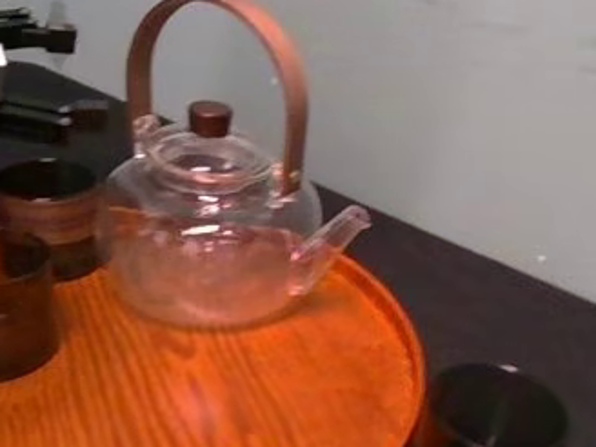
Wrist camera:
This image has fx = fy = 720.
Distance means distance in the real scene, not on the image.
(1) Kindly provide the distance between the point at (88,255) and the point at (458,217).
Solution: 0.293 m.
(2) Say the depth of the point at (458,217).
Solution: 0.592 m.
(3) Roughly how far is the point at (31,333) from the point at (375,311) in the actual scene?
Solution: 0.210 m.
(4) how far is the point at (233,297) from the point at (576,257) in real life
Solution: 0.272 m.
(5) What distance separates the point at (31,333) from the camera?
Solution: 0.385 m.
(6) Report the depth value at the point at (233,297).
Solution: 0.426 m.
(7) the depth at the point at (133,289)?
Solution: 0.435 m.
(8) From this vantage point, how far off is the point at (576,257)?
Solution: 0.530 m.
